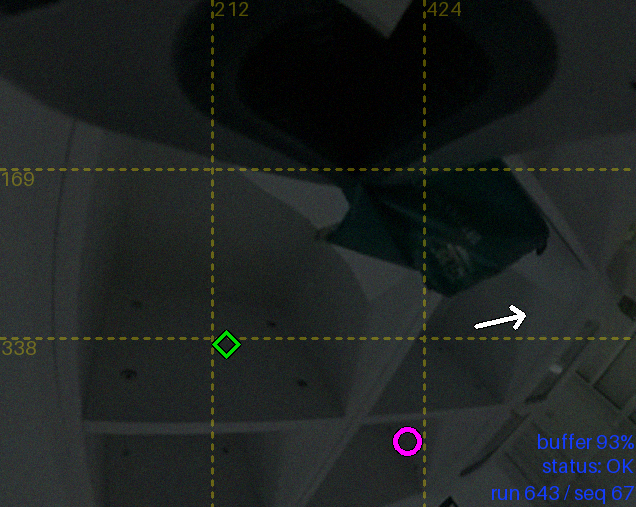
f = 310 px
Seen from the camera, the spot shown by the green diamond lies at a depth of 14 inches.
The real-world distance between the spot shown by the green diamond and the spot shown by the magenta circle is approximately 23 inches.
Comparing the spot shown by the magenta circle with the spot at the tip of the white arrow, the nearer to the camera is the spot at the tip of the white arrow.
